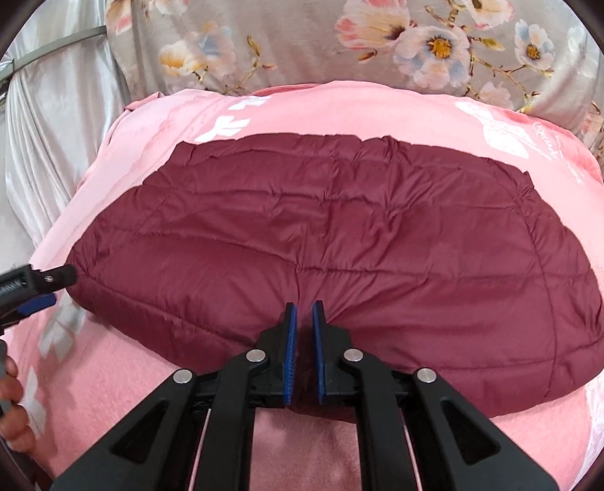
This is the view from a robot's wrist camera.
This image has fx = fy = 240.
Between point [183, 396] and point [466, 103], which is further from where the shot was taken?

Point [466, 103], by depth.

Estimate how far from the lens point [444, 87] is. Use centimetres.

Roughly 44.9 centimetres from the viewpoint.

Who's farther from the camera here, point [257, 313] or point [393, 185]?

Probably point [393, 185].

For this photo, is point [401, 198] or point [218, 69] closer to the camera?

Closer: point [401, 198]

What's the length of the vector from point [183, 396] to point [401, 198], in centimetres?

They're about 18.5 centimetres apart.

